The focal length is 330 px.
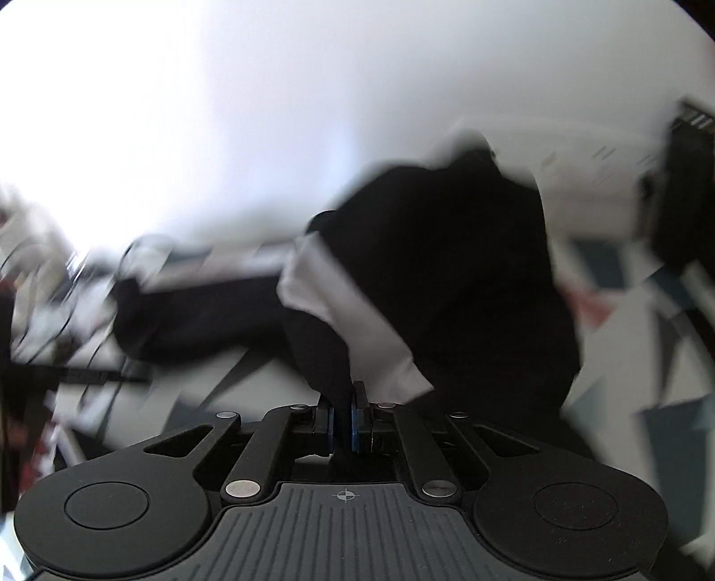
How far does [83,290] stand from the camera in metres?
0.53

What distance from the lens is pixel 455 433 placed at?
7.9 cm

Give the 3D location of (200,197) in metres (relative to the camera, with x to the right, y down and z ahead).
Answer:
(-0.209, -0.174, 0.451)

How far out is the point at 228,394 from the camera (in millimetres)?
293

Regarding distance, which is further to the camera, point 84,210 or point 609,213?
point 84,210

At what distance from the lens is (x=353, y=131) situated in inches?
14.01

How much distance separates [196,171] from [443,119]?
339 mm

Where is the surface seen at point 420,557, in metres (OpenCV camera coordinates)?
(0.012, 0.036, 0.039)

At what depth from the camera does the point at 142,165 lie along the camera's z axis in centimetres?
41.7

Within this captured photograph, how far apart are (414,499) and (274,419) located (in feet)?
0.15

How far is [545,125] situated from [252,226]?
424mm

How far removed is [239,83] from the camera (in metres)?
0.32

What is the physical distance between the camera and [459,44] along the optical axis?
10.10 inches

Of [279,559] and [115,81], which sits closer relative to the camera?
[279,559]

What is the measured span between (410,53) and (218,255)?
1.234 feet

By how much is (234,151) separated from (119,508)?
0.44m

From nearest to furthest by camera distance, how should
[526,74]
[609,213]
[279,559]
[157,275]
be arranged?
[279,559] < [526,74] < [609,213] < [157,275]

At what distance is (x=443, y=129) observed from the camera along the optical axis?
0.33m

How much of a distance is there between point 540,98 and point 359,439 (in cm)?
40.2

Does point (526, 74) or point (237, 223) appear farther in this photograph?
point (237, 223)

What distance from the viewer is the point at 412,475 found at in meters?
0.06

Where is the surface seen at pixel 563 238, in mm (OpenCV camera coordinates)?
(294, -100, 367)

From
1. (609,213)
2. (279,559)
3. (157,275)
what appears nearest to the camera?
(279,559)
